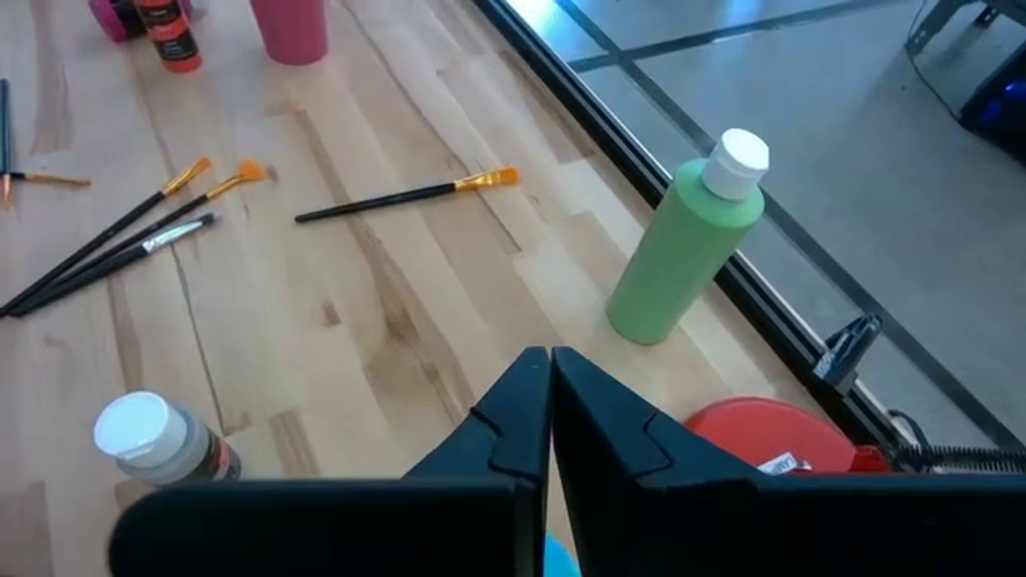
Input: A person faces the camera. To push the workstation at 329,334 toward the green bottle at 710,207, which way should they slide it, their left or right?
Output: Left.
Input: If a scanner moves across this frame right to left, which of the green bottle at 710,207 or the workstation gets scanned earlier?
Output: The green bottle.
